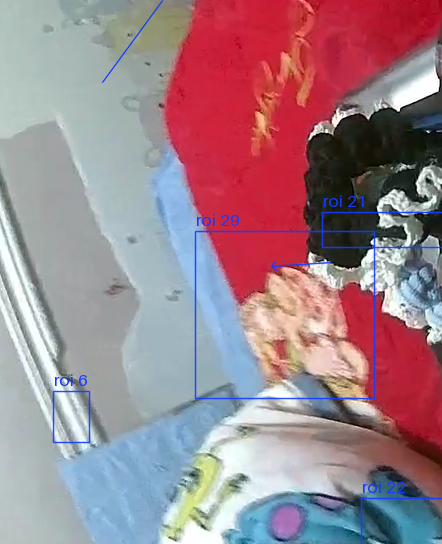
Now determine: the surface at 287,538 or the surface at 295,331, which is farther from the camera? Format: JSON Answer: {"result": "surface at 295,331"}
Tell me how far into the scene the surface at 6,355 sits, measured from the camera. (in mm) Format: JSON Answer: {"result_mm": 1197}
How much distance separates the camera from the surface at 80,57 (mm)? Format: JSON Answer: {"result_mm": 1366}
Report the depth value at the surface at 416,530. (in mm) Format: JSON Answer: {"result_mm": 446}
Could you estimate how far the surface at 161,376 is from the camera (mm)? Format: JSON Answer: {"result_mm": 1244}
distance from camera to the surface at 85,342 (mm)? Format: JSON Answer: {"result_mm": 1232}
